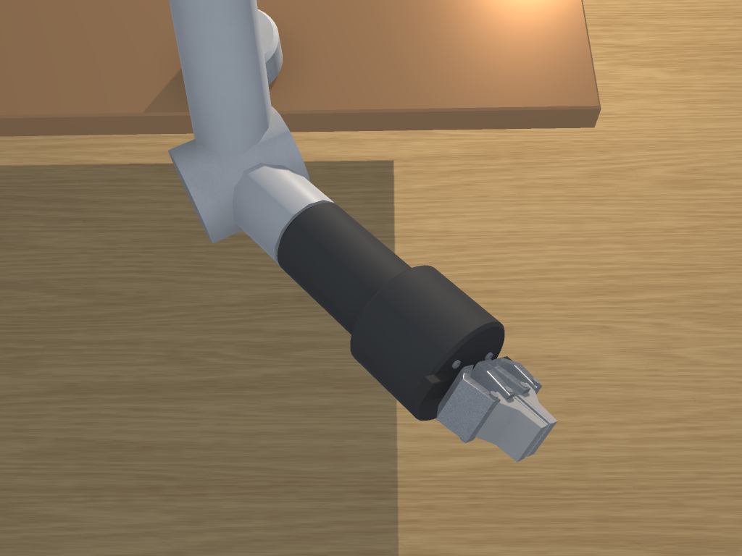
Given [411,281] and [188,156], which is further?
[188,156]

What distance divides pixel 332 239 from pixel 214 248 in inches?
40.27

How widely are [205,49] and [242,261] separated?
0.98m

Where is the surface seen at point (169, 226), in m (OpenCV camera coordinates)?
(-0.374, -0.096, 1.453)

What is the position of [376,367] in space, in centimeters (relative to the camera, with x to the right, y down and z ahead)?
(0.3, 4.7, 41.0)

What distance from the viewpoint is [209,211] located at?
476 mm

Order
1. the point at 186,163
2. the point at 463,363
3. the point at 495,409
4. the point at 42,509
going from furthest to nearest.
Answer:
the point at 42,509 > the point at 186,163 > the point at 463,363 > the point at 495,409

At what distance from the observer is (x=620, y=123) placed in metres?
1.53

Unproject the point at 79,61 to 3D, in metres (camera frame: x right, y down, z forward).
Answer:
(-0.272, -0.202, 0.729)

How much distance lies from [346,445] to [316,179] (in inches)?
20.44

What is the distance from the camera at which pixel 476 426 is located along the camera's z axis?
14.88 inches

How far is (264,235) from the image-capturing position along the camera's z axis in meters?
0.46

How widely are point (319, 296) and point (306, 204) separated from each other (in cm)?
5.6

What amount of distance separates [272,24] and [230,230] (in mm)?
281

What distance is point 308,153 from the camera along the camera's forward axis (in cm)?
152.2

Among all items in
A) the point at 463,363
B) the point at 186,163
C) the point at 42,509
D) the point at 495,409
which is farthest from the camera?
the point at 42,509

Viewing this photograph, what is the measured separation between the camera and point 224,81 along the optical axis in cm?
45.8

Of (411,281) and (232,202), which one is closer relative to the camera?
(411,281)

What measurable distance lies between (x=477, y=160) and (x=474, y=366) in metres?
1.15

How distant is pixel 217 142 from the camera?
0.47m

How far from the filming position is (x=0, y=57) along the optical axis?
28.93 inches

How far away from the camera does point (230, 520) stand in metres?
1.20
